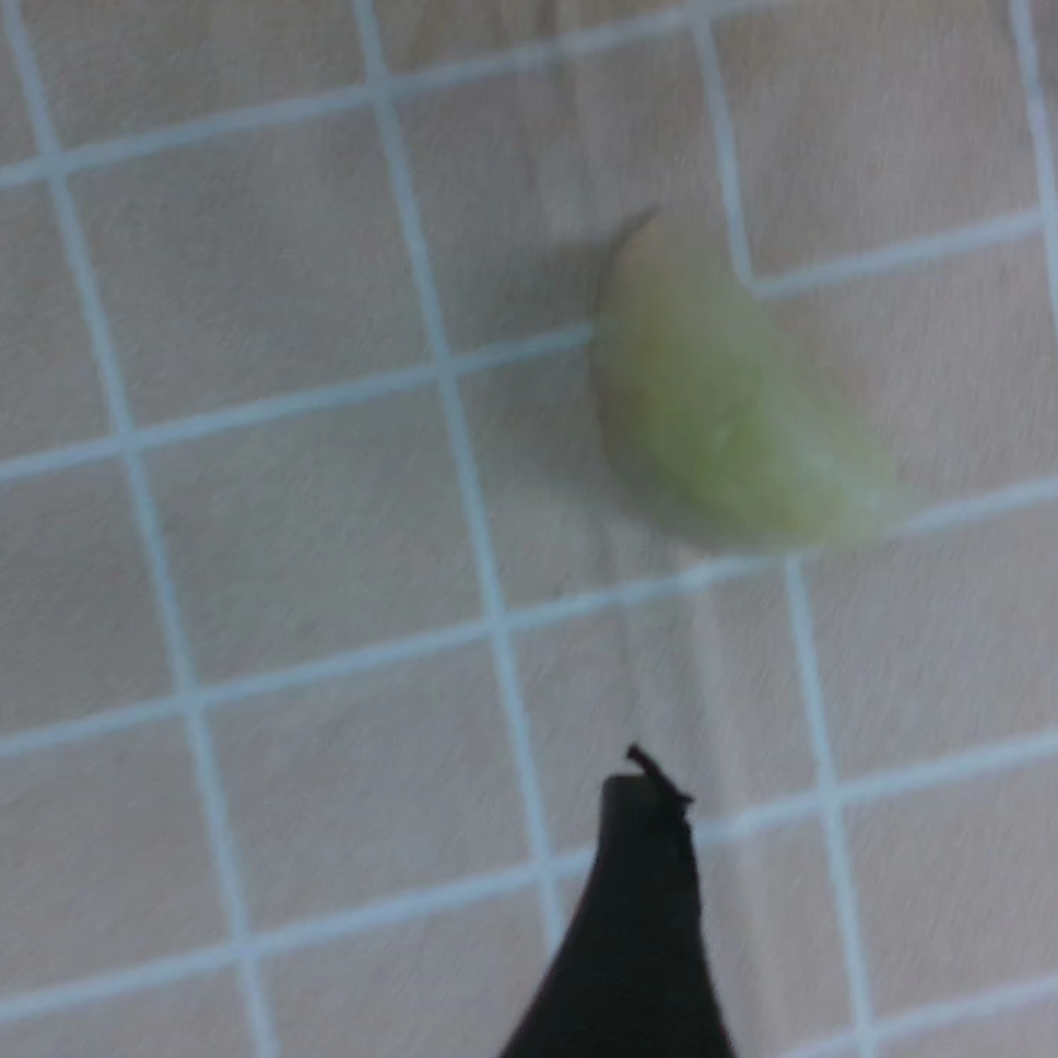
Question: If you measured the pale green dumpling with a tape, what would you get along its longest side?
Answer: approx. 55 mm

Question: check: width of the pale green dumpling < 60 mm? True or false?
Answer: true

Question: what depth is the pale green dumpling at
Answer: approx. 211 mm

